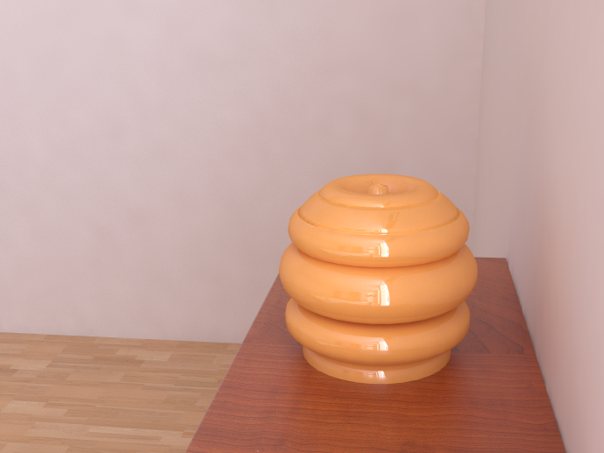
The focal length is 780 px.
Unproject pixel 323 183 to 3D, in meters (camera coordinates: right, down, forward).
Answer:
(0.07, -0.13, 2.37)

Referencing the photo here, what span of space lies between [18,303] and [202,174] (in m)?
0.82

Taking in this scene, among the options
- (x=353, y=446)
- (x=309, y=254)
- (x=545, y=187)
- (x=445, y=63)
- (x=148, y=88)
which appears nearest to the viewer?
(x=353, y=446)

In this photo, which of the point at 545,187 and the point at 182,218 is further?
the point at 182,218

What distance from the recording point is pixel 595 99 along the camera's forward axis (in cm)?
76

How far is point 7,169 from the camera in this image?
2515 millimetres

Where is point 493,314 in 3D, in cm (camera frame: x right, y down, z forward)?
(30, 14, 119)

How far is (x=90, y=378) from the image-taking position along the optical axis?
2.34 metres

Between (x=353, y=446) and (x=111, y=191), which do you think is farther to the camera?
(x=111, y=191)

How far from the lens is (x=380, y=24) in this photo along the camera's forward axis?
2221mm

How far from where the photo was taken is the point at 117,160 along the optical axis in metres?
2.45

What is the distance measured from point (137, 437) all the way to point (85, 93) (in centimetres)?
106

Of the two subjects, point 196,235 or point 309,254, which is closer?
point 309,254

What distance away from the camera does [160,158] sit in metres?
2.43

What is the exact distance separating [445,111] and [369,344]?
56.6 inches

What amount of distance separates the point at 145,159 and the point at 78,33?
0.42 m

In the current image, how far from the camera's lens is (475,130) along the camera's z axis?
2.26 metres

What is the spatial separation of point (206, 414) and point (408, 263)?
0.30m

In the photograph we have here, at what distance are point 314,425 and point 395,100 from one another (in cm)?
153

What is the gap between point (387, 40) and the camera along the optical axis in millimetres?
2231

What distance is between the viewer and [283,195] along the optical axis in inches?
94.6

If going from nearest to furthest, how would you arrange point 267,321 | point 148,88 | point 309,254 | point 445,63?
point 309,254 < point 267,321 < point 445,63 < point 148,88

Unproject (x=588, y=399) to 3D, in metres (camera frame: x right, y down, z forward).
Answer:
(0.27, 0.17, 0.73)
